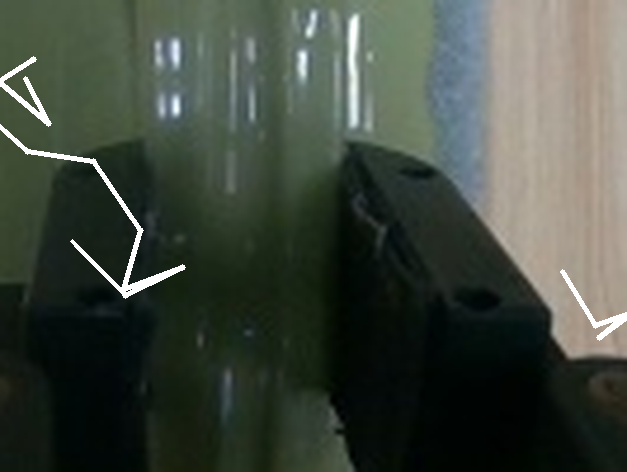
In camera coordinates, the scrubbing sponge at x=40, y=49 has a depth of 10.2 centimeters.
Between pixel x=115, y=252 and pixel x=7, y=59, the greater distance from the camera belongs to pixel x=7, y=59.
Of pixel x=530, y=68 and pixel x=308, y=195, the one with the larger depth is pixel x=530, y=68.
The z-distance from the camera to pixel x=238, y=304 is 9.9 centimeters.
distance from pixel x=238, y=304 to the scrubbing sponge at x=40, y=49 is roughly 3.3 centimeters
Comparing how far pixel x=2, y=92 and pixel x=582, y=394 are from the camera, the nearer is pixel x=582, y=394.
